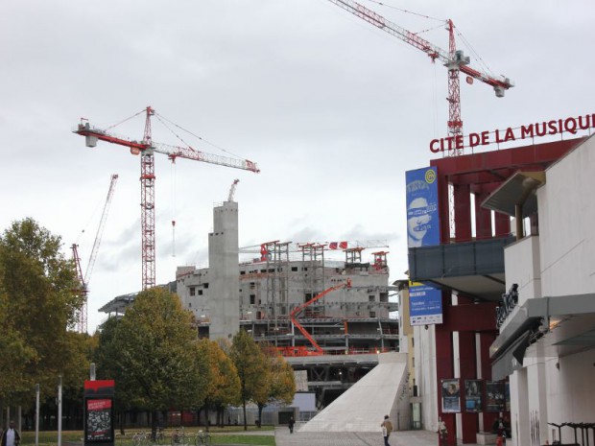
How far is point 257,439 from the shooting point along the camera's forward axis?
70875mm

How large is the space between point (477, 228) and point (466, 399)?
13.8m

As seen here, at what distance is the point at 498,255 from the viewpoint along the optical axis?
55.7m

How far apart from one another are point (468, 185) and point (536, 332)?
130 ft

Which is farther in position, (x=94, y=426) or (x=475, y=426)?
(x=475, y=426)

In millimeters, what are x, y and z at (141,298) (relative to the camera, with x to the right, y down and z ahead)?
(-12040, 5854, 75938)

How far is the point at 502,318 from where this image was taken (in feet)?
147

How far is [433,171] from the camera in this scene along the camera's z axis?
61781mm

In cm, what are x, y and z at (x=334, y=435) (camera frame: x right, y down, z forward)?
(287, 1656, 7644)

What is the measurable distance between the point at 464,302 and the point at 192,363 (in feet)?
70.2

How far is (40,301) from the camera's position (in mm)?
66000

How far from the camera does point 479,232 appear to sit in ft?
213

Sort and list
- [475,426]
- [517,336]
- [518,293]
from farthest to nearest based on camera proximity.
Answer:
[475,426], [518,293], [517,336]

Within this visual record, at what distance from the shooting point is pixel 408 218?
6347 cm

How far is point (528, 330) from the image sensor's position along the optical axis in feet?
81.5

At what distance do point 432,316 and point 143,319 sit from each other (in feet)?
76.7

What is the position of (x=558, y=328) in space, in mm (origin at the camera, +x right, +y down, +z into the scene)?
(5919, 2398, 22344)

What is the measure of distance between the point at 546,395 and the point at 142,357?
41.1 metres

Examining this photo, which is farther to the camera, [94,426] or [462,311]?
[462,311]

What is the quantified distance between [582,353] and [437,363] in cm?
3254

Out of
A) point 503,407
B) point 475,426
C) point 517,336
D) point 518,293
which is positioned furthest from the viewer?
point 475,426

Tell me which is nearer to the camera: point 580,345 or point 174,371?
point 580,345

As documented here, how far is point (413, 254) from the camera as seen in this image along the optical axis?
59812mm
